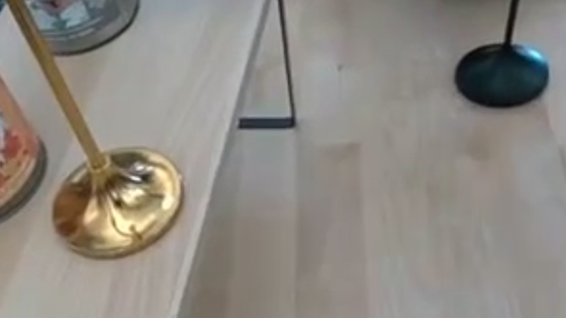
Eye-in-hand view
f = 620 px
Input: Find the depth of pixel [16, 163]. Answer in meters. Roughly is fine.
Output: 0.30 meters.
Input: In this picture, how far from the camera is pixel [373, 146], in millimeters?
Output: 512 millimeters.
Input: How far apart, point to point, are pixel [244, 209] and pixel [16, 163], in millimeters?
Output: 213 millimeters.
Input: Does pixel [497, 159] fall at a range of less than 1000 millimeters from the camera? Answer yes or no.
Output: Yes.
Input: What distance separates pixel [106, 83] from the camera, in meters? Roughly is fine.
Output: 0.37 meters.
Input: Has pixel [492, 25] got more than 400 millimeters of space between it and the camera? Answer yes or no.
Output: Yes.
